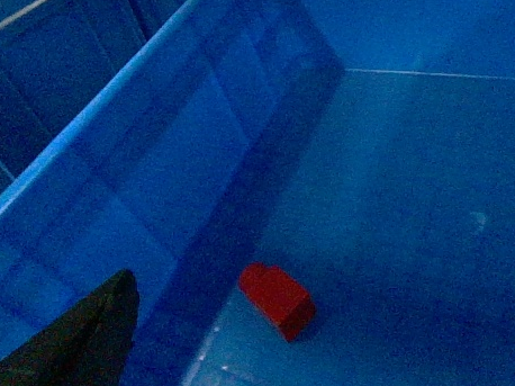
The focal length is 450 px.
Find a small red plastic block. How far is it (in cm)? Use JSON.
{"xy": [278, 298], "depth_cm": 33.1}
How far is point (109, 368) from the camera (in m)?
0.087
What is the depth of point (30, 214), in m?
0.270
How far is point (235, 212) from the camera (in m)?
0.424
